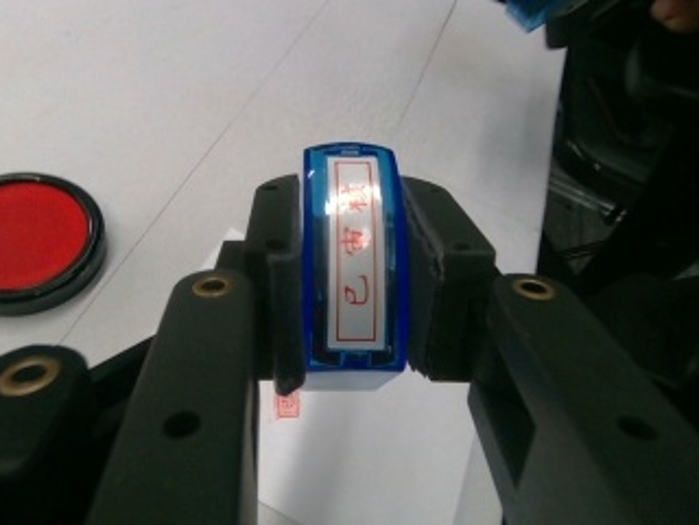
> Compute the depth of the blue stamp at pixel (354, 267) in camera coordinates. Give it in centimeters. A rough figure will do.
about 10 centimeters
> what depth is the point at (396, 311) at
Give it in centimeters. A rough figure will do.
about 10 centimeters
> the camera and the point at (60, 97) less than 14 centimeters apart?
no
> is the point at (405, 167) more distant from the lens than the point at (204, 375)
yes
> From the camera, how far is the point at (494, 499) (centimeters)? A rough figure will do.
about 21 centimeters
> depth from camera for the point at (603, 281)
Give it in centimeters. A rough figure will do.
about 45 centimeters
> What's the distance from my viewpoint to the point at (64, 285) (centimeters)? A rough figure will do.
about 19 centimeters
